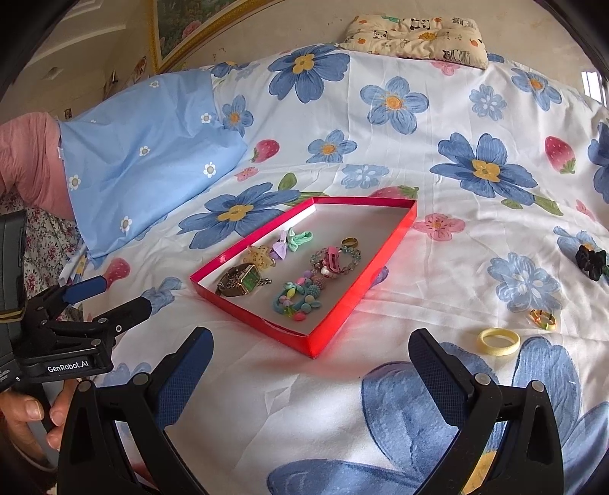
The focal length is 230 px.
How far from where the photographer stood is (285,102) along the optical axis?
24.12 inches

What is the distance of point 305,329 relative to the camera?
20.1 centimetres

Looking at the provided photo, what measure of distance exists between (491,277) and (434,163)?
397mm

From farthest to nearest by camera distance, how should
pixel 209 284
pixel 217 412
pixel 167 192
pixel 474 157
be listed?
pixel 167 192
pixel 474 157
pixel 209 284
pixel 217 412

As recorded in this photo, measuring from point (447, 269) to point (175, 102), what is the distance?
104.4 centimetres

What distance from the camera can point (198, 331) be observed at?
0.097 meters

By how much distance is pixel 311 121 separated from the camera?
612mm

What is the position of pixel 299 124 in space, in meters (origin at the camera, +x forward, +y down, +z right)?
(0.634, -0.418, -0.029)

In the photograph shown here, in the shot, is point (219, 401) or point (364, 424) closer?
point (364, 424)

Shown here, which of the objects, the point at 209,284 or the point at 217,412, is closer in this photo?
the point at 217,412

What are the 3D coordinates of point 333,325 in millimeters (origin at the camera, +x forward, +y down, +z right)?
(183, 52, 19)

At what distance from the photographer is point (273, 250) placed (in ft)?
1.049

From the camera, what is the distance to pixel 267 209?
47.7 centimetres

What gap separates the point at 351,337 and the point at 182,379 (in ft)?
0.461

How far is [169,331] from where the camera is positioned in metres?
0.199

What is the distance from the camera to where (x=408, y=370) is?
140 millimetres

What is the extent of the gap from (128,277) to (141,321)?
33.5cm
